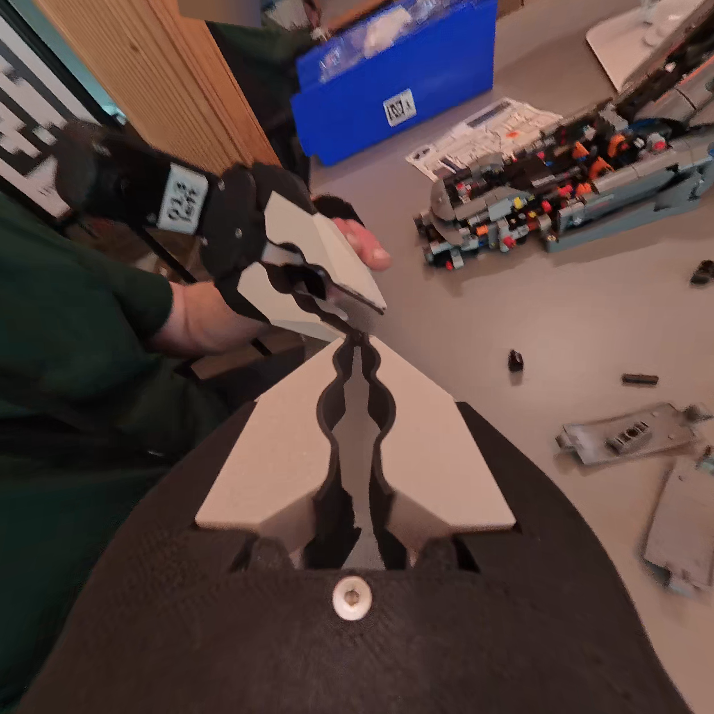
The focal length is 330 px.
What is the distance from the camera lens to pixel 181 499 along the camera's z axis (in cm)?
6.6

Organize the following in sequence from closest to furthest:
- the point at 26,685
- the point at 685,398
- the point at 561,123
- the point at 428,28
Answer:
1. the point at 685,398
2. the point at 26,685
3. the point at 561,123
4. the point at 428,28

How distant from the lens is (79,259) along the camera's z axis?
34.6cm

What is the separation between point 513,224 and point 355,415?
205mm

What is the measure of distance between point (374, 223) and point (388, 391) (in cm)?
35.4

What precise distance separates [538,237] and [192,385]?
427 millimetres

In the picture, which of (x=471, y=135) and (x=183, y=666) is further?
(x=471, y=135)

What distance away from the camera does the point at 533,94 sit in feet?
1.426

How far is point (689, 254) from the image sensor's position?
0.234m

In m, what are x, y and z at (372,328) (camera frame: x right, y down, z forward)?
(0.014, -0.026, 0.307)

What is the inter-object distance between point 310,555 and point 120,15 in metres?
0.802

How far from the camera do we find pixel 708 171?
0.232 metres

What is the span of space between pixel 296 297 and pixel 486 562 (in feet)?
0.533

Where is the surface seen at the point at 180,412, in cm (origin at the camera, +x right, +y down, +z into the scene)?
(-20.7, 6.6, 38.3)

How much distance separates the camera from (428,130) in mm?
490

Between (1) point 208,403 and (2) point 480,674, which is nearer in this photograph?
(2) point 480,674

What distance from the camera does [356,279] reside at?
17.0 cm

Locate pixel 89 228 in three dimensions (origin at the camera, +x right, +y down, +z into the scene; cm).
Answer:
(-199.2, -95.0, 248.8)

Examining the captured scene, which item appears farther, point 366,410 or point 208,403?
point 208,403

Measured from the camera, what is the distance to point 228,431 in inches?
3.30

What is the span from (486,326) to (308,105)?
0.427m

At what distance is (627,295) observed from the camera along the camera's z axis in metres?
0.234

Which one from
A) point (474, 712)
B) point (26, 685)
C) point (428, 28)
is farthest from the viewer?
point (428, 28)
